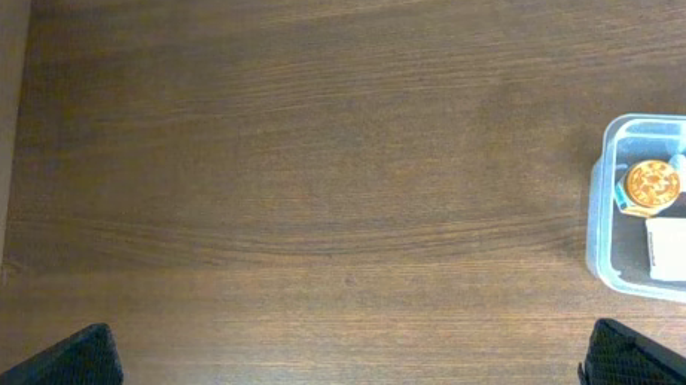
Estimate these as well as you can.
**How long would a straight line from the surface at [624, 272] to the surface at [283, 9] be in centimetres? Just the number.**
45.7

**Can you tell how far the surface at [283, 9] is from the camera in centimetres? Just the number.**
56.9

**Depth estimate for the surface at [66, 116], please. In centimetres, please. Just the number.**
63.0

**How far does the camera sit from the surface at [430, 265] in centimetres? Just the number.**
47.2

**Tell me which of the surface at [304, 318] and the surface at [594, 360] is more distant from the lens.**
surface at [304, 318]

